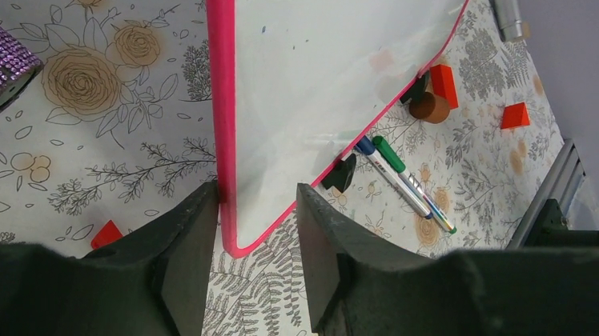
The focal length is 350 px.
> Starting from the centre of the picture, which direction leads away from the brown cylinder seen at 430,108, right or left? Answer in JSON.
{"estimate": "left"}
> Which is nearer to bumping into the top border of the picture: the red block seen at 440,71 or the green marker seen at 380,143? Answer in JSON.
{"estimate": "the red block"}
> After the wrist spins the camera 360 degrees about its viewing axis, where does the red block seen at 440,71 appear, right or left? Answer in JSON.
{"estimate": "right"}
